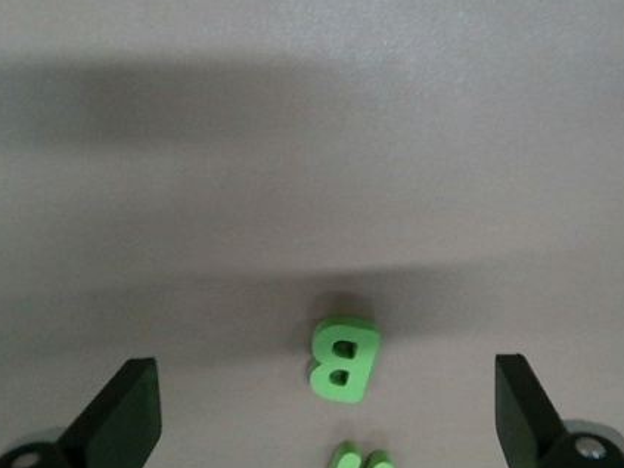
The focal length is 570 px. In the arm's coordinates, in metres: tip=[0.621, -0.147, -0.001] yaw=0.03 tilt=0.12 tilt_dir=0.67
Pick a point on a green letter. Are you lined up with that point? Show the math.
Green letter: at (344, 346)
Going straight down, the gripper lands at: (328, 356)
Gap right in the image ≈ 0.005 m
Gap up in the image ≈ 0.001 m
Image right, in the arm's axes = (cos(yaw), sin(yaw)) = (cos(0.03), sin(0.03)) = (1.000, 0.030)
Image up, in the arm's axes = (-sin(yaw), cos(yaw)) = (-0.030, 1.000)
Move = gap right * image right + gap up * image up = 0.005 * (1.000, 0.030) + 0.001 * (-0.030, 1.000) = (0.005, 0.001) m
Goal = tip + move = (0.621, -0.147) + (0.005, 0.001) = (0.626, -0.146) m
Distance to move = sqrt(0.005^2 + 0.001^2) = 0.005 m
Lined up (within 0.02 m)? 0.005 < 0.02, so yes
